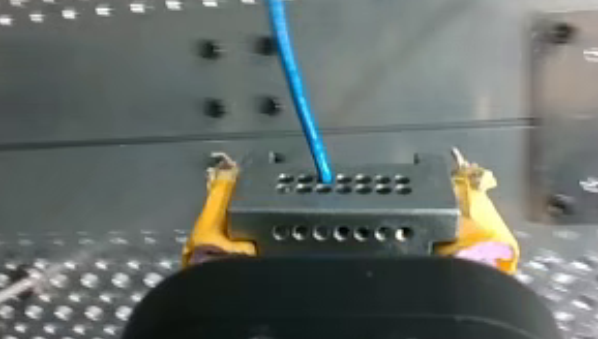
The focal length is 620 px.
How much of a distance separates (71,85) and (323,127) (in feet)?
0.469

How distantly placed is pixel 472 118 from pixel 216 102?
0.434 feet

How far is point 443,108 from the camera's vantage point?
0.976ft

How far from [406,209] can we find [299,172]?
26 millimetres

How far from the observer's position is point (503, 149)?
29.4cm

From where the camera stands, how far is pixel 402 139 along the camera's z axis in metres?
0.306

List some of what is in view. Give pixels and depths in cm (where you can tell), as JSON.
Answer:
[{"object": "blue cable", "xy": [284, 44]}, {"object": "bolted metal plate", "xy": [592, 116], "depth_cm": 27.6}, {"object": "connector", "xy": [336, 213], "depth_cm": 11.4}]

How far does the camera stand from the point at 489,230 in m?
0.116

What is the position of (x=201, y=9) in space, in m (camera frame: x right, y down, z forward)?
(-0.050, -0.082, 0.320)

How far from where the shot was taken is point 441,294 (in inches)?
3.16

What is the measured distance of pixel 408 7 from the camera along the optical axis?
29.2cm

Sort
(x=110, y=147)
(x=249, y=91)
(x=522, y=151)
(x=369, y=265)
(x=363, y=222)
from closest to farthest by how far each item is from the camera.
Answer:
(x=369, y=265), (x=363, y=222), (x=522, y=151), (x=249, y=91), (x=110, y=147)

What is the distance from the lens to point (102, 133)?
1.147 feet

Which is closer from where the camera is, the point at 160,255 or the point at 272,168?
the point at 272,168

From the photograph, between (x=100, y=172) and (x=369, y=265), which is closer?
(x=369, y=265)

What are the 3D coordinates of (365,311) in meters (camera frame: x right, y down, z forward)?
(0.008, 0.018, 0.078)

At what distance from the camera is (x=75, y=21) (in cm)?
34.0
